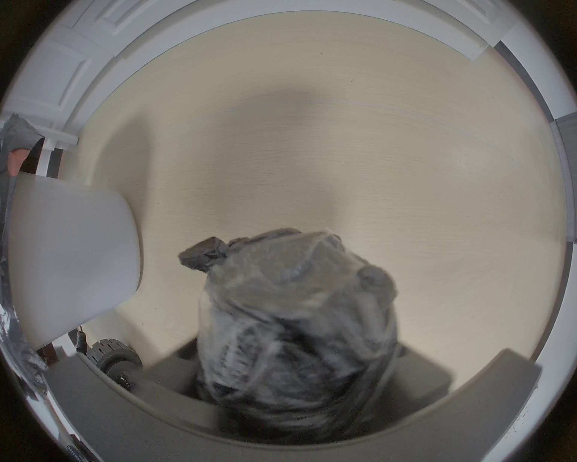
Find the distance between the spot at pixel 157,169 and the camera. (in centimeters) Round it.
17 centimeters
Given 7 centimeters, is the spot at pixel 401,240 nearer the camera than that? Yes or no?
No
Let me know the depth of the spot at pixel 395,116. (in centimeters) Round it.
13 centimeters
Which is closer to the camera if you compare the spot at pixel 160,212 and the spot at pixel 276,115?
The spot at pixel 276,115
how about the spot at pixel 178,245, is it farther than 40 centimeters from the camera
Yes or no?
No
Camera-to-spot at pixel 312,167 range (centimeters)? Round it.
15 centimeters
